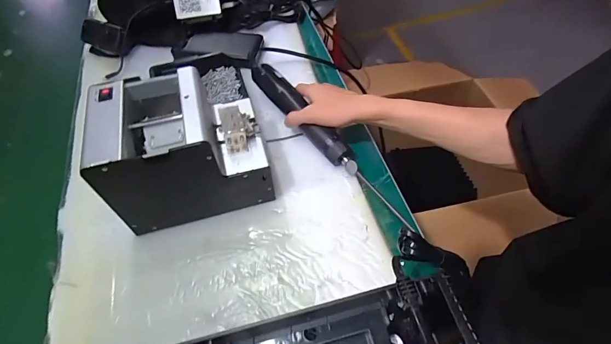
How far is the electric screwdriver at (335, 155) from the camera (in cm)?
49.6
